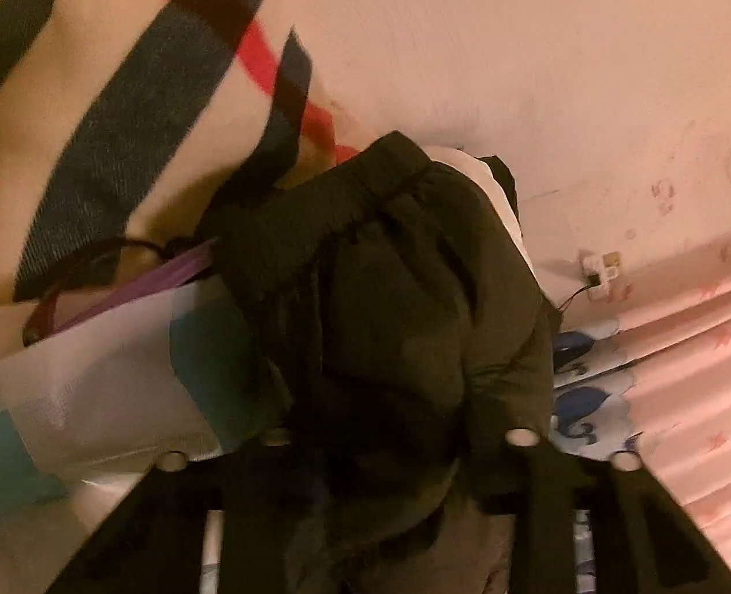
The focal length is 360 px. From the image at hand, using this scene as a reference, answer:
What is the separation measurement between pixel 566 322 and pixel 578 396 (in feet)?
0.820

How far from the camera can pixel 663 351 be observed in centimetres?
83.6

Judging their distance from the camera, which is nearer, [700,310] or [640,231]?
[700,310]

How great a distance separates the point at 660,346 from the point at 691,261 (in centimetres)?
34.8

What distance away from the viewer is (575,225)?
1005mm

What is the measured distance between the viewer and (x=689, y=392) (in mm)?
808

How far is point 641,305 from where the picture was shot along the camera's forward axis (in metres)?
0.894

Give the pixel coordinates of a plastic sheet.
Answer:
(109, 394)

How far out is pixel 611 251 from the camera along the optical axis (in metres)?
0.974

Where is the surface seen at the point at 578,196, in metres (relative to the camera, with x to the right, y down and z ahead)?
(0.691, -0.325, 0.987)

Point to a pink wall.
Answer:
(513, 19)

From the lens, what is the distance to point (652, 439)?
885mm

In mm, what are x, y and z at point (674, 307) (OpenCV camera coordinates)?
(965, 47, 812)

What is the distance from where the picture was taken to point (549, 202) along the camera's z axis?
101.7 cm

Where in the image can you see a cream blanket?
(80, 106)

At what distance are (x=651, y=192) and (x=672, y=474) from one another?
3.483 feet

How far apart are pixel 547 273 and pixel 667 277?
0.460 m

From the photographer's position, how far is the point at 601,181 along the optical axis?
954 millimetres
